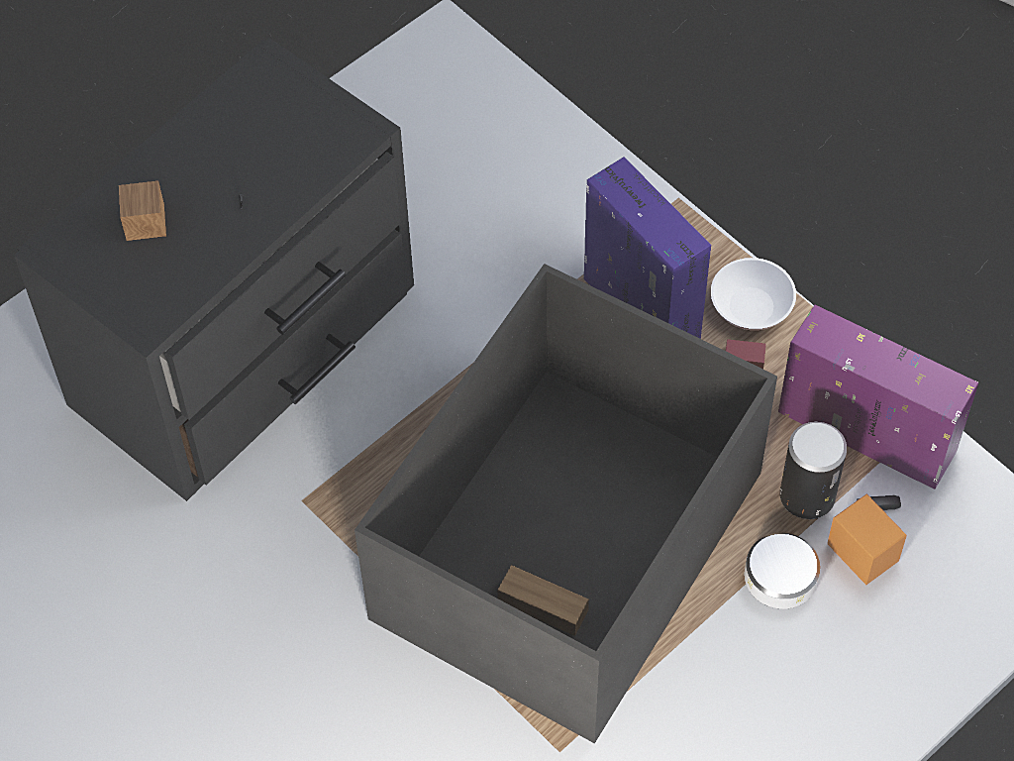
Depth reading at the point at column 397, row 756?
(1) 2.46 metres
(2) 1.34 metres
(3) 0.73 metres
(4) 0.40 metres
1
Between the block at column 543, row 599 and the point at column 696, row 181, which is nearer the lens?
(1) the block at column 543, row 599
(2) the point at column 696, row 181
1
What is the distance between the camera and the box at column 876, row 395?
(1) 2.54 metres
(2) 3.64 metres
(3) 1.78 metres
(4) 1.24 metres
1
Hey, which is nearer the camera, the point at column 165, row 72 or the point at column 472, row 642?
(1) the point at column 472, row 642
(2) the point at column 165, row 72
1
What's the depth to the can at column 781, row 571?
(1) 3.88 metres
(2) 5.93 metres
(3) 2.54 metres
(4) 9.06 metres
3
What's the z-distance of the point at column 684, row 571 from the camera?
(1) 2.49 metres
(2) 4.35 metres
1
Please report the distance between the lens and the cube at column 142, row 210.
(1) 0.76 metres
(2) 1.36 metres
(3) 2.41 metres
3
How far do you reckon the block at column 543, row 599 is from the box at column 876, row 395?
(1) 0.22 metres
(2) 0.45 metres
2
